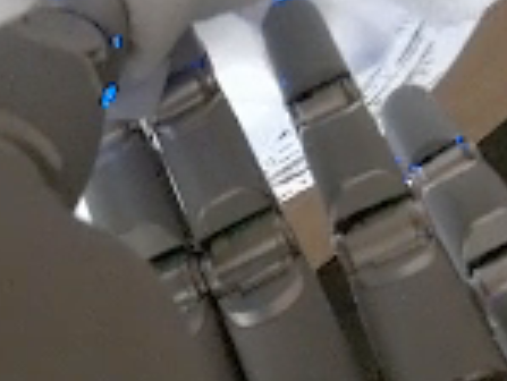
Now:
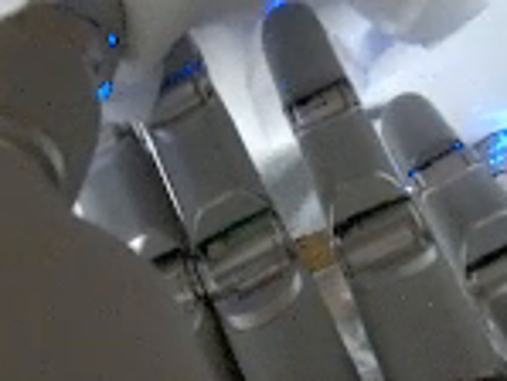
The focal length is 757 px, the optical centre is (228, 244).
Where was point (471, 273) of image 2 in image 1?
on the gripper
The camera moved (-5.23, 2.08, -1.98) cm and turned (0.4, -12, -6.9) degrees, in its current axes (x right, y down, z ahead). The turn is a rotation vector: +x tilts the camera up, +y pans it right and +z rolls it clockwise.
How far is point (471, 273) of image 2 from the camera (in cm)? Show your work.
In image 1: it moves with the camera, so can't triangulate
Estimated depth ≈ 11.2 cm
